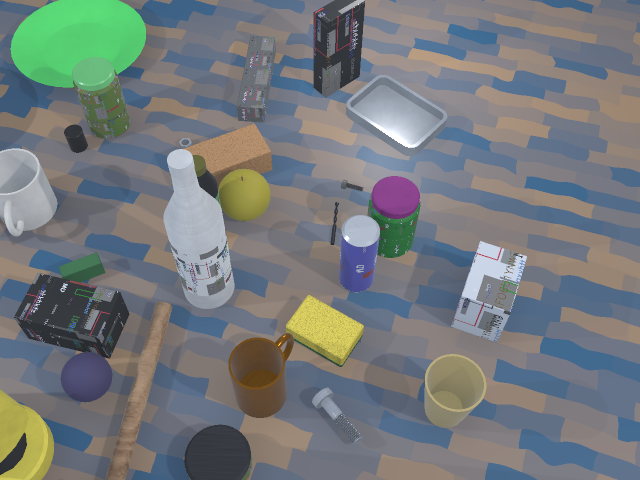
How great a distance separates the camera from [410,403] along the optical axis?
40.55 inches

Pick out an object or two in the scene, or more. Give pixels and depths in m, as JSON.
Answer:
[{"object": "bottle", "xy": [197, 236], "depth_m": 0.950}, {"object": "mug", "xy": [26, 201], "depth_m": 1.127}]

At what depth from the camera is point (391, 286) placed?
1.131m

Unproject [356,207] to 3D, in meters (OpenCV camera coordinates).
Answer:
(0.059, -0.053, 1.211)

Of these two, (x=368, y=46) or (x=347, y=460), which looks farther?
(x=368, y=46)

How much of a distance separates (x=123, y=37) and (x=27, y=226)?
443 millimetres

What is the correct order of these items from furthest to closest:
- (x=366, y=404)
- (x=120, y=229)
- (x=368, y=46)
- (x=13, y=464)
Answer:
(x=368, y=46) > (x=120, y=229) > (x=366, y=404) > (x=13, y=464)

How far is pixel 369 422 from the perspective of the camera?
1.015 meters

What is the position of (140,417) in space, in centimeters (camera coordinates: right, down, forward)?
(-23.9, 23.6, 99.7)

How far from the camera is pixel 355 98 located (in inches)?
51.79

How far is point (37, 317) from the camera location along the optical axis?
1.022 metres

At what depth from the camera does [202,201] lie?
3.060 ft

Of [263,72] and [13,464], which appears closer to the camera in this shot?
[13,464]

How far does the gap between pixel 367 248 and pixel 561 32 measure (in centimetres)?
71.3

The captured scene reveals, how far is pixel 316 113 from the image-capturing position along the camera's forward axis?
4.338 ft

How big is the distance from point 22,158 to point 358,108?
564mm

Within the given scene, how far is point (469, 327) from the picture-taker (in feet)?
3.530

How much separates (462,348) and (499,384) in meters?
0.071
